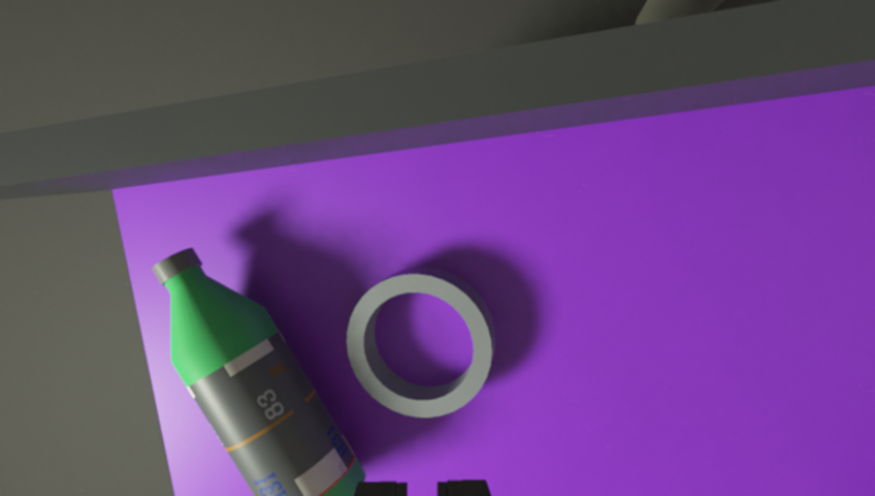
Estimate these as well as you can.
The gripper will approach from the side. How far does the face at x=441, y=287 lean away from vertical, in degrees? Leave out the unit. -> 89
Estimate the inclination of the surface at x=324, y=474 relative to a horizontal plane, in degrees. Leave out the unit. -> 53
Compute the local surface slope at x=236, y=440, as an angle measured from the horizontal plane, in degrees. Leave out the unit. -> 9
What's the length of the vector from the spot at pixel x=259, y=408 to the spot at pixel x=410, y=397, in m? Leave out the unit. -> 0.099
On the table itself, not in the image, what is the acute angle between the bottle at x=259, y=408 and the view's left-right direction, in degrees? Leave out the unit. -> 58
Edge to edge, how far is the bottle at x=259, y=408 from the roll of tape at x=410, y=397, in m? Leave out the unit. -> 0.033
